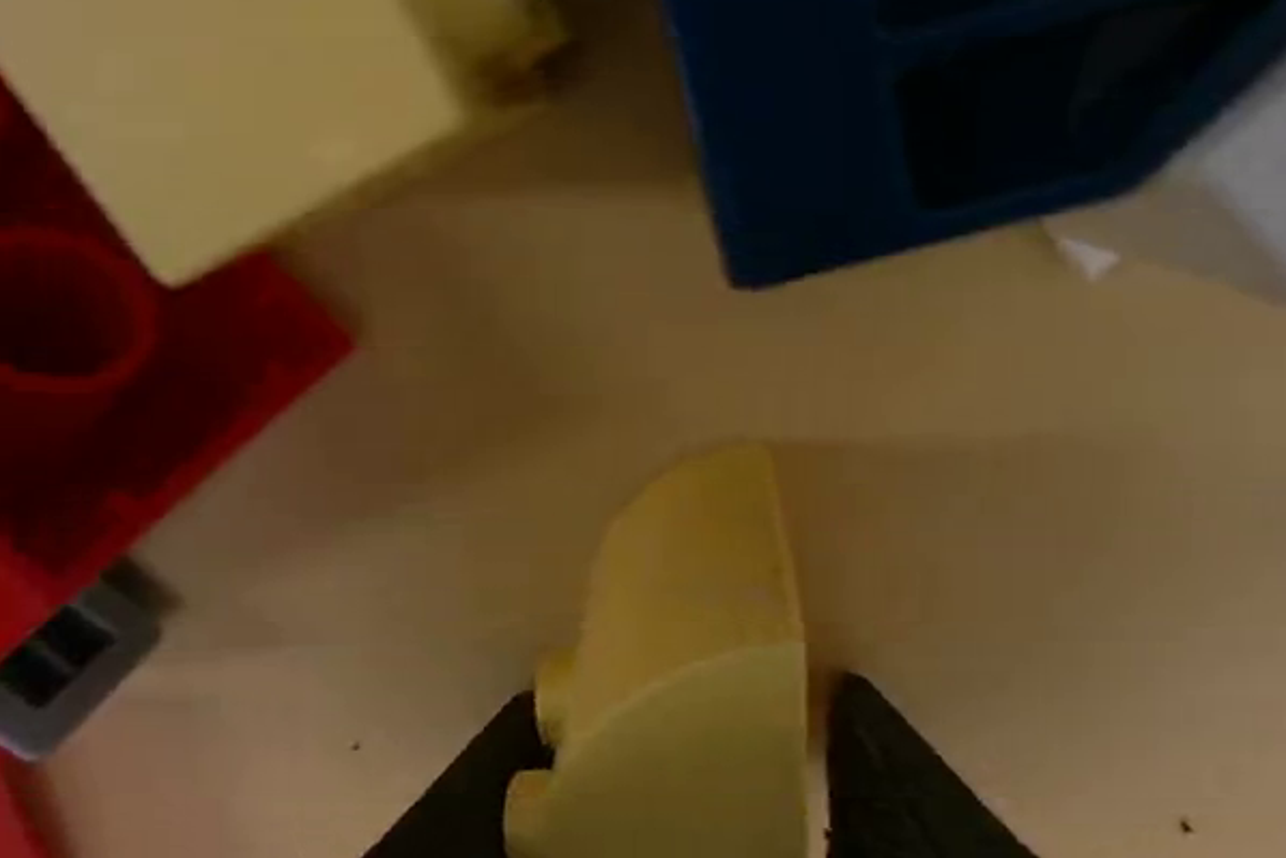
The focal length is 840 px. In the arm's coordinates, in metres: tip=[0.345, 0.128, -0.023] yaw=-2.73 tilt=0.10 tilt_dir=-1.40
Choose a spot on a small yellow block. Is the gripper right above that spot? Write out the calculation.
Small yellow block: pixel (689, 781)
Spot straight below the gripper: (689, 728)
Offset right in the picture ≈ 0.000 m
Offset up in the picture ≈ 0.017 m, after correcting for the viewing angle (in raw pixels, the point is below the landing spot)
Picture right, in the arm's axes = (cos(yaw), sin(yaw)) = (cos(-2.73), sin(-2.73)) = (-0.916, -0.400)
Picture up, in the arm's axes = (-sin(yaw), cos(yaw)) = (0.400, -0.916)
Move = offset right * picture right + offset up * picture up = 0.000 * (-0.916, -0.400) + 0.017 * (0.400, -0.916) = (0.007, -0.016) m
Target = tip + move = (0.345, 0.128) + (0.007, -0.016) = (0.352, 0.112) m
Length of the move = sqrt(0.007^2 + (-0.016)^2) = 0.017 m
Lined up (within 0.02 m)? 0.017 < 0.02, so yes
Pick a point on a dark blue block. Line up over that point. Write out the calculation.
Dark blue block: pixel (807, 115)
Spot straight below the gripper: (689, 728)
Offset right in the picture ≈ 0.006 m
Offset up in the picture ≈ 0.065 m
Picture right, in the arm's axes = (cos(yaw), sin(yaw)) = (cos(-2.73), sin(-2.73)) = (-0.916, -0.400)
Picture up, in the arm's axes = (-sin(yaw), cos(yaw)) = (0.400, -0.916)
Move = offset right * picture right + offset up * picture up = 0.006 * (-0.916, -0.400) + 0.065 * (0.400, -0.916) = (0.021, -0.062) m
Target = tip + move = (0.345, 0.128) + (0.021, -0.062) = (0.366, 0.066) m
Length of the move = sqrt(0.021^2 + (-0.062)^2) = 0.065 m
Lined up already (within 0.02 m)? 0.065 >= 0.02, so no
